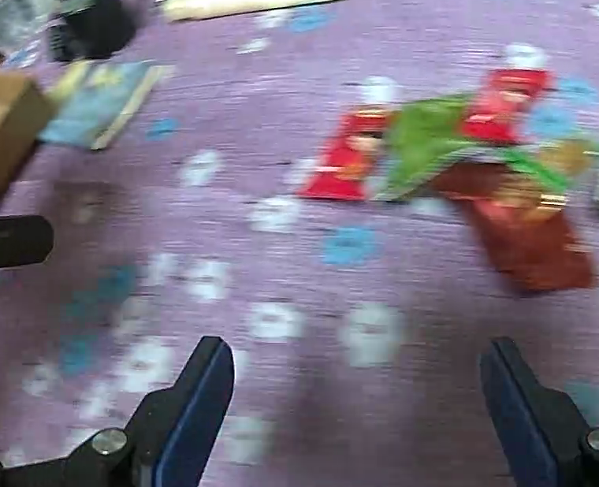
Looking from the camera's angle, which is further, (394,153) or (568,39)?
(568,39)

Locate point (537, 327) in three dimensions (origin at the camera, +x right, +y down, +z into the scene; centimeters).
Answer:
(8.9, 3.3, 16.7)

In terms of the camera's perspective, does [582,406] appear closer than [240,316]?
Yes

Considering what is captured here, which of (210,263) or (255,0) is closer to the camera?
(210,263)

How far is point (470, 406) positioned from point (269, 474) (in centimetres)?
7.7

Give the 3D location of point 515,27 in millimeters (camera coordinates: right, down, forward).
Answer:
(132, -134, 259)

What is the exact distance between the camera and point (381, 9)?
0.29 metres

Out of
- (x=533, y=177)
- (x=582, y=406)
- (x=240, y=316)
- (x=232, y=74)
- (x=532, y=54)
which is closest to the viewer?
(x=582, y=406)

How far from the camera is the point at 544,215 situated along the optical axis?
0.528 ft

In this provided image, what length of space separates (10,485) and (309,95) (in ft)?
0.78

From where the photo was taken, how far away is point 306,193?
22.2 centimetres

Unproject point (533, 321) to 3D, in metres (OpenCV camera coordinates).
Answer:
(0.088, 0.031, 0.169)

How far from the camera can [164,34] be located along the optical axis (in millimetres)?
351

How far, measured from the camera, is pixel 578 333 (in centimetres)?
16.1

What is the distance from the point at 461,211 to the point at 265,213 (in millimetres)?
90

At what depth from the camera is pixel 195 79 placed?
30.1 centimetres

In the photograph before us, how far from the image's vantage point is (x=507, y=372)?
0.310 ft

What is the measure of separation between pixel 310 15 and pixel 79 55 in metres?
0.20

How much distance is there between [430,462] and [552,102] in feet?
0.61

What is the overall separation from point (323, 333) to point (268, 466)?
57 mm

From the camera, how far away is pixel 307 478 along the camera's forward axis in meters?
0.16

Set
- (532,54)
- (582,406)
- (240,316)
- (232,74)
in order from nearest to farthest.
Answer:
(582,406)
(240,316)
(532,54)
(232,74)

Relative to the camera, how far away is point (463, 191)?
17.6 cm
